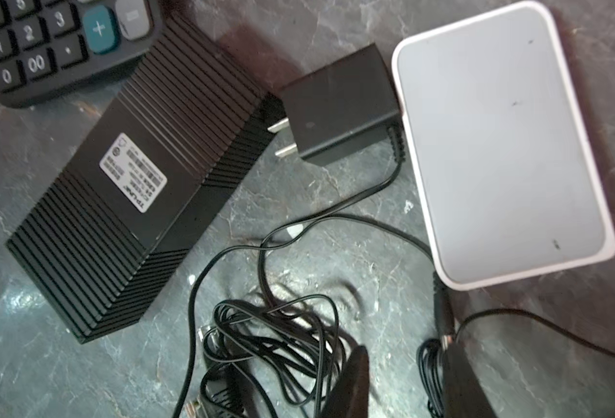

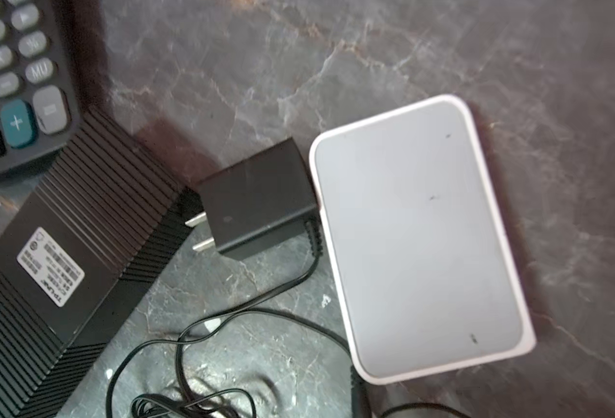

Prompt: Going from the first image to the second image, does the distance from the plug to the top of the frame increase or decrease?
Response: increase

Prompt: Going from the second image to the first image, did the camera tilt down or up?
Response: down

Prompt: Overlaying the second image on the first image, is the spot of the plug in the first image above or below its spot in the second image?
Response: above

